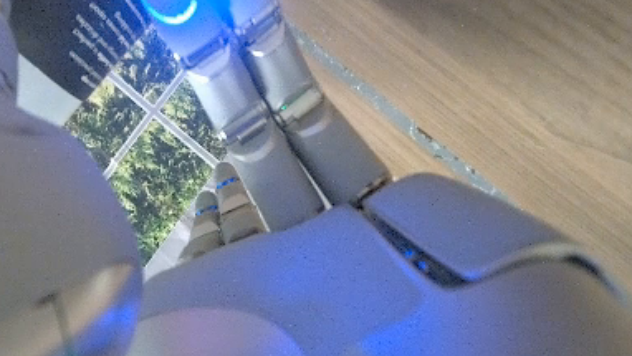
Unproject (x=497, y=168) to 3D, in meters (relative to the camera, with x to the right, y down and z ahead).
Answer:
(0.088, -0.006, 0.214)

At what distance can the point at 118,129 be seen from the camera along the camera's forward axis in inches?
18.08

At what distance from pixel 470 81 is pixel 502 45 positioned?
0.027 metres

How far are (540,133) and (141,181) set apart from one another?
43.0 centimetres

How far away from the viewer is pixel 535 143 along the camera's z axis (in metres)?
0.178

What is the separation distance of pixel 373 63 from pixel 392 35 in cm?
3.1

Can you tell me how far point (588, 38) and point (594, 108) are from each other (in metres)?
0.029

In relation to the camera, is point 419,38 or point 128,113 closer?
point 419,38

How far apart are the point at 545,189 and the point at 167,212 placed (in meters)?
0.394

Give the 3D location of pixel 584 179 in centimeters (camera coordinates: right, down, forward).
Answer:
(10.5, -0.1, 17.8)

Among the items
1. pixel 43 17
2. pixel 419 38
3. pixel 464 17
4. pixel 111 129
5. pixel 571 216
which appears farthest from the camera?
pixel 111 129

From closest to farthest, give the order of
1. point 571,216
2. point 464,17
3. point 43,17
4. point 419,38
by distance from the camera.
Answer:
point 43,17 < point 464,17 < point 419,38 < point 571,216

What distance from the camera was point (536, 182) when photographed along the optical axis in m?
0.202

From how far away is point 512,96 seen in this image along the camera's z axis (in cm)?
16.2

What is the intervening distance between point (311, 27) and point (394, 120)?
74mm

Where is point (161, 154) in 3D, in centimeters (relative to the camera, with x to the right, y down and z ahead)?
(-20.8, -2.8, 46.5)

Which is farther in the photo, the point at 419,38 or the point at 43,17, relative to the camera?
the point at 419,38

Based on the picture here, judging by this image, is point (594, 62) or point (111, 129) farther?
point (111, 129)

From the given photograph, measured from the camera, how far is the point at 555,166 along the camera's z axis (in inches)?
7.23

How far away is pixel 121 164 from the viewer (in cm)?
45.5

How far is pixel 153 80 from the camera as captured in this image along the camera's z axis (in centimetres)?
47.3

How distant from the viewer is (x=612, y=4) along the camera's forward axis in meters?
0.111

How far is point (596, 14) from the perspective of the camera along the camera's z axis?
0.115 metres
